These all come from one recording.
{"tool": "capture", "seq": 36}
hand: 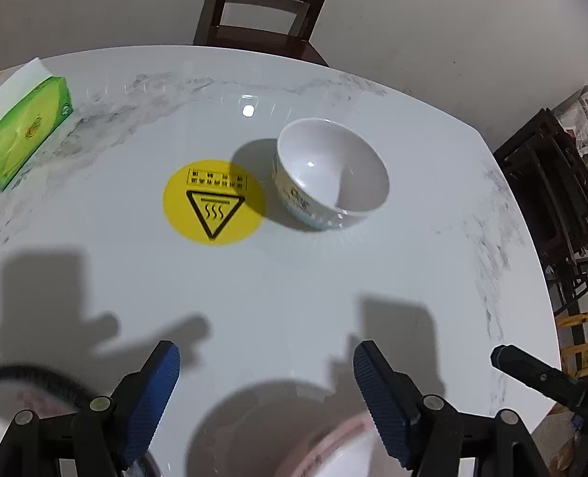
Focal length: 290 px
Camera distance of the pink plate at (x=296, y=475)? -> 0.115 m
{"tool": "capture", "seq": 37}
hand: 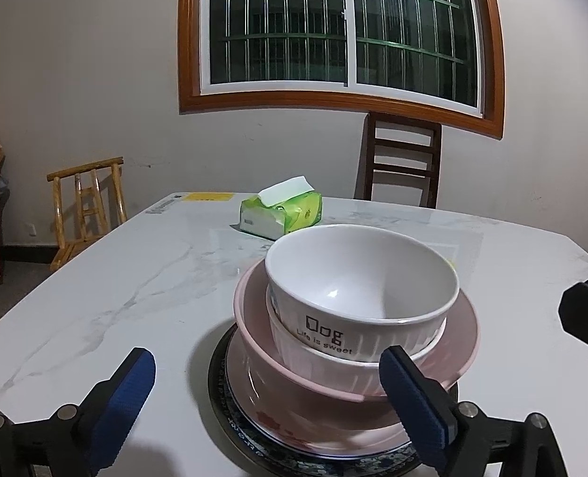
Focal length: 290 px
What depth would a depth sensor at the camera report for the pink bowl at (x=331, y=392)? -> 0.110 m
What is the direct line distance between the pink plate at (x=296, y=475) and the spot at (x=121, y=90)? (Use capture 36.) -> 0.435 m
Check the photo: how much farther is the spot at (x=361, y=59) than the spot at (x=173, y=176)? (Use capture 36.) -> 0.779 m
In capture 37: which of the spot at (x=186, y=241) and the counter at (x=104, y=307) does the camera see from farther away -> The spot at (x=186, y=241)
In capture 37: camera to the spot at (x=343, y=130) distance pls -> 1.204 m
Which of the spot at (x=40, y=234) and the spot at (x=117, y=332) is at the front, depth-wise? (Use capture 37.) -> The spot at (x=117, y=332)
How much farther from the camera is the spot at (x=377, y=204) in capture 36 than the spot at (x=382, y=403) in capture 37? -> 0.159 m
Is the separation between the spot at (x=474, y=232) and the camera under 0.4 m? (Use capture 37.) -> No
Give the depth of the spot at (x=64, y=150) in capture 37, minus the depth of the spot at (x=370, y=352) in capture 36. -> 1.154 m
